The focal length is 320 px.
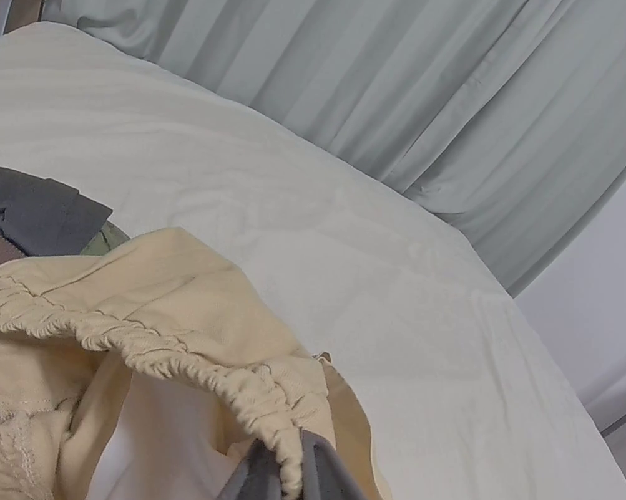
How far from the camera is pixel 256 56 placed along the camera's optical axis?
37.53 inches

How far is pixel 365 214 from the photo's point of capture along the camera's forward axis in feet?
2.732

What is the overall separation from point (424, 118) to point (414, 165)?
20.0cm

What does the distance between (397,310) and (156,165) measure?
436 millimetres

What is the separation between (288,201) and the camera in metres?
0.600

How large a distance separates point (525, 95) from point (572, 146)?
490mm

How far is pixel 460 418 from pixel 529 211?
164.7 cm

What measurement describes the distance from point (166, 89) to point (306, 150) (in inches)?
18.07

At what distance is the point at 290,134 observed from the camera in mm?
1069

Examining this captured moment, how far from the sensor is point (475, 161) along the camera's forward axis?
4.465 ft

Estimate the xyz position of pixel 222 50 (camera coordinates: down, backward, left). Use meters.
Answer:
(-0.644, -0.919, 0.277)

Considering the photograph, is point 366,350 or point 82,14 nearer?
point 366,350

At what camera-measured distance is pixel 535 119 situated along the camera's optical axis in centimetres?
126.7

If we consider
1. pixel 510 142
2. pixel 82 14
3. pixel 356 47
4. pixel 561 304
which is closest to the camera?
pixel 82 14

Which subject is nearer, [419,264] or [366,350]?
[366,350]

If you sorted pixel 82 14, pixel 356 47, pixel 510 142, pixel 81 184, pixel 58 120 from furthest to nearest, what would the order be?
1. pixel 510 142
2. pixel 356 47
3. pixel 82 14
4. pixel 58 120
5. pixel 81 184

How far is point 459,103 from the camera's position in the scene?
3.809 ft

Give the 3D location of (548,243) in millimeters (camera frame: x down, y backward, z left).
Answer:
(-57, -1778, -1462)

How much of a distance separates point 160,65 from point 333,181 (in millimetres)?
665

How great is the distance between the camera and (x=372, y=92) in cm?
111.6

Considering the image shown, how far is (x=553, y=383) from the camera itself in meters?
0.781

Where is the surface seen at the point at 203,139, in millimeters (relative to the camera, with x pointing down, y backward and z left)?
(-220, -597, 211)

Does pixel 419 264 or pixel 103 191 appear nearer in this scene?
pixel 103 191
